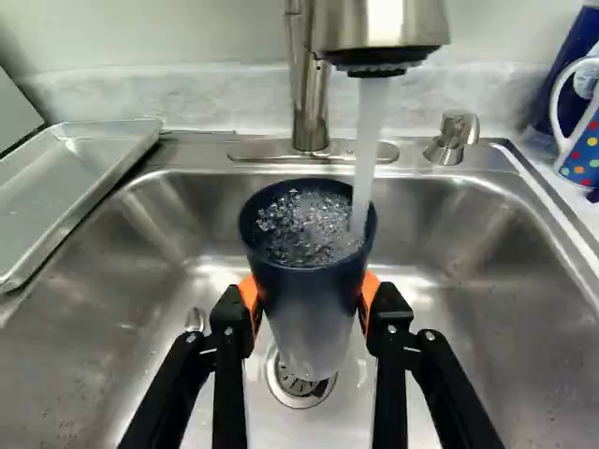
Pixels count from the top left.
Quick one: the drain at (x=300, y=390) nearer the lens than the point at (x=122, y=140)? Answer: yes
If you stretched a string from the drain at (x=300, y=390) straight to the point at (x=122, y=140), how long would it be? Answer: 51.5cm
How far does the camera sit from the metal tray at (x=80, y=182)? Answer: 31.9cm
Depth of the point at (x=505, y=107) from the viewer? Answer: 33.9cm
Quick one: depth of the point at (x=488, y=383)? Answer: 28.8cm
